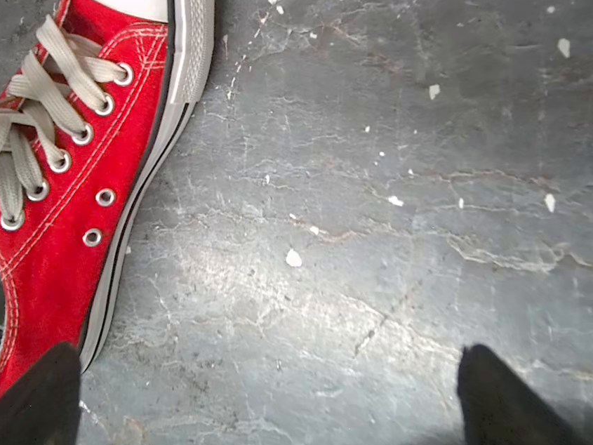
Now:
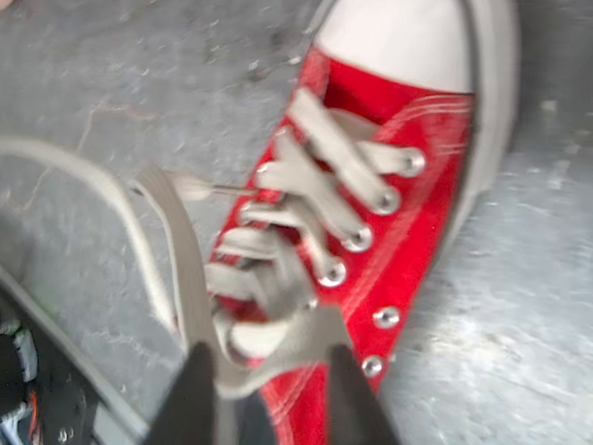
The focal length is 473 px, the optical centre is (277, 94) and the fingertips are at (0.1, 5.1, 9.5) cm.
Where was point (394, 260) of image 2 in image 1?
[109, 150]
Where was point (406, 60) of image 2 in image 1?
out of view
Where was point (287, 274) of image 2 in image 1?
[22, 162]
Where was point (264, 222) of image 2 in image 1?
[6, 122]
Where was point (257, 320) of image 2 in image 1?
out of view
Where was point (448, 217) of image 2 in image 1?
[154, 120]
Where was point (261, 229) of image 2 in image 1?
[3, 127]
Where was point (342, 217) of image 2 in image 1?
[68, 117]
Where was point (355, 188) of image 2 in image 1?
[80, 94]
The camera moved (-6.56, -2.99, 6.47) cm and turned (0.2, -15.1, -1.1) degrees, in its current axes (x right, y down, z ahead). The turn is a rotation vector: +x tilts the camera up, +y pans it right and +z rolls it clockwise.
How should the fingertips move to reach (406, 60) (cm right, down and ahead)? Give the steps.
In image 1: out of view, so can't triangulate
Depth by eye ≈ 16.9 cm
Right of the camera = (x - centre x) * depth / focal length = (406 - 277) * 16.9 / 473 = 4.6 cm
Down from the camera = (y - centre y) * depth / focal length = (60 - 94) * 16.9 / 473 = -1.2 cm
From the fingertips = (right, down, depth) - fingertips = (4.6, -1.2, 16.9) - (0.1, 5.1, 9.5) = (4.5, -6.3, 7.4) cm
If I closed now, would that point be between the fingertips? no
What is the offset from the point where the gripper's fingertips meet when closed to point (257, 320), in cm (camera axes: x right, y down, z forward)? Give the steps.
In image 1: out of view, so can't triangulate
Depth by eye ≈ 17.3 cm
Right of the camera ≈ -0.7 cm
Down from the camera ≈ 7.7 cm
From the fingertips = (right, down, depth) - fingertips = (-0.7, 7.7, 17.3) - (0.1, 5.1, 9.5) = (-0.8, 2.6, 7.8) cm
If I closed now, would that point be between the fingertips? no
